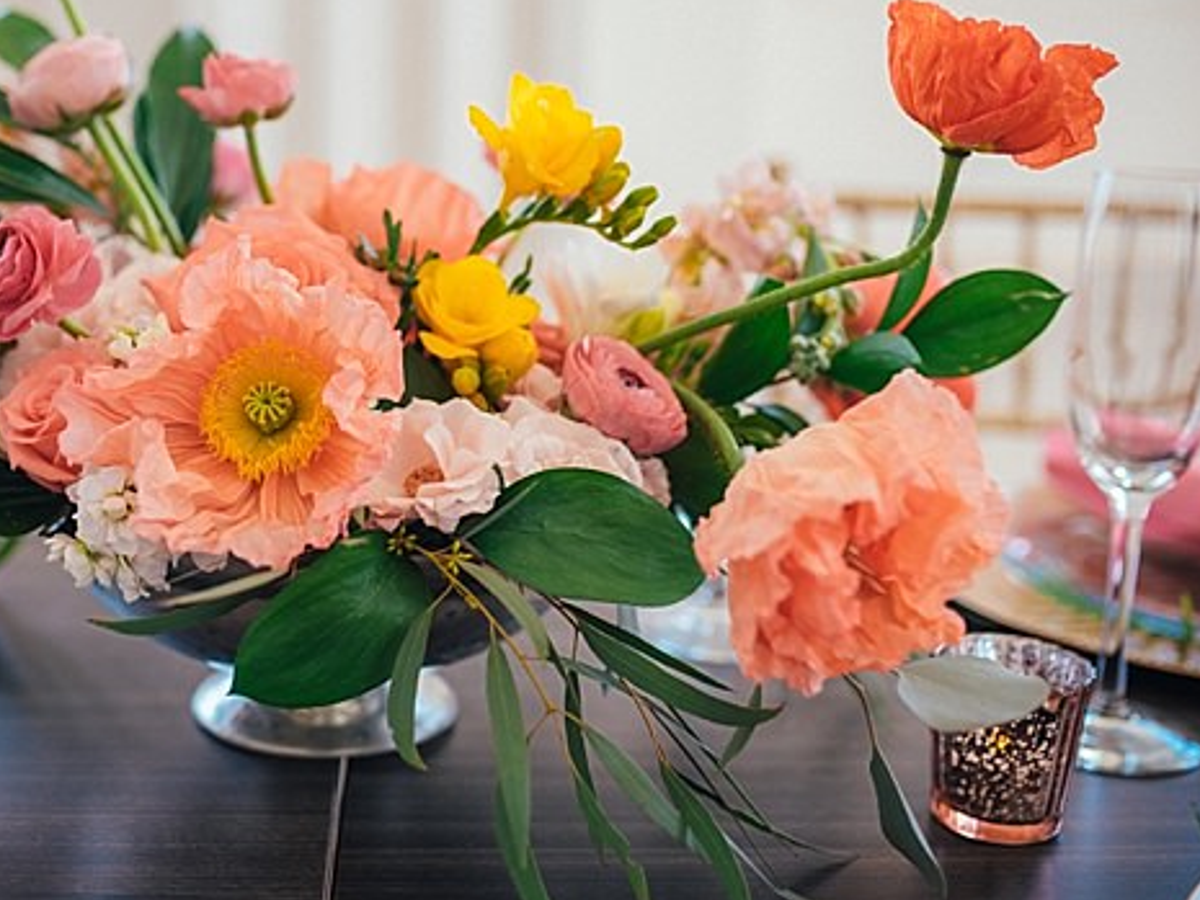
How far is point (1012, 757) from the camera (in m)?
0.74
